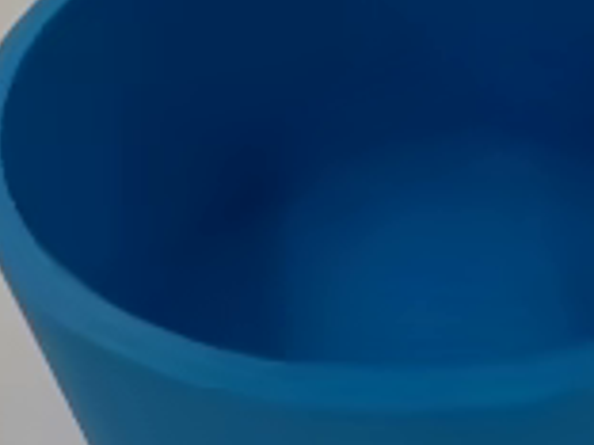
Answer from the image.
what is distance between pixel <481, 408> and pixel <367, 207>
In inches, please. 6.4
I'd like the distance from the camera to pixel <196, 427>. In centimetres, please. 16.6
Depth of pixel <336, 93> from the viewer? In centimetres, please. 29.4
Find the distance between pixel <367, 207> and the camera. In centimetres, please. 30.7
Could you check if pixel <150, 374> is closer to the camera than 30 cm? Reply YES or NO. YES
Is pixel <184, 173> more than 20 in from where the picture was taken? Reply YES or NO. NO
